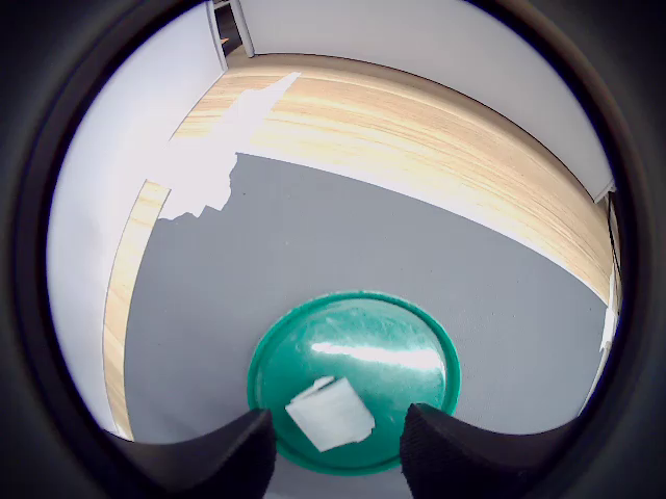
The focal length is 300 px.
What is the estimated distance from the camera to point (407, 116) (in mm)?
138

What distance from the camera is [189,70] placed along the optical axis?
0.119 meters

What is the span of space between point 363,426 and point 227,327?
0.227 feet

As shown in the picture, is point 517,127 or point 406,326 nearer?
point 406,326

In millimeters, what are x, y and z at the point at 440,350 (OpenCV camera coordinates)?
(41, 37, 104)

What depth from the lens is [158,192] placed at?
0.133 metres

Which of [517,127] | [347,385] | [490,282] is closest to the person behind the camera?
[347,385]

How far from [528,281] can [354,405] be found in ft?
0.329

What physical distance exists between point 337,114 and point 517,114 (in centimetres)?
12.6

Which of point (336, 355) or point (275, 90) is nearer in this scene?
point (336, 355)

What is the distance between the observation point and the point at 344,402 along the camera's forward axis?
0.092 metres

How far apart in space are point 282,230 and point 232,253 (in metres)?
0.024

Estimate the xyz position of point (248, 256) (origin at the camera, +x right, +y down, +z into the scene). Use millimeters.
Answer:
(-37, -1, 121)

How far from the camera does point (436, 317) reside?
11.2 centimetres

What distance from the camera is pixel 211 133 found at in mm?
141

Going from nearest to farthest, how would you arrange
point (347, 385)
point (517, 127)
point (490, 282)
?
point (347, 385) < point (490, 282) < point (517, 127)

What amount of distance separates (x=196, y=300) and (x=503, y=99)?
212mm

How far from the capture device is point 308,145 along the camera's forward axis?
5.29 inches

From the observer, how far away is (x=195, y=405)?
4.09 inches

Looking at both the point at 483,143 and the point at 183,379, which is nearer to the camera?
the point at 183,379

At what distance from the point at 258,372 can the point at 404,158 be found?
0.378 feet

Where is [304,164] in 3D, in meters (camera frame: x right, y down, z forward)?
(-0.015, -0.043, 0.131)

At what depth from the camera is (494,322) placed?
109 millimetres
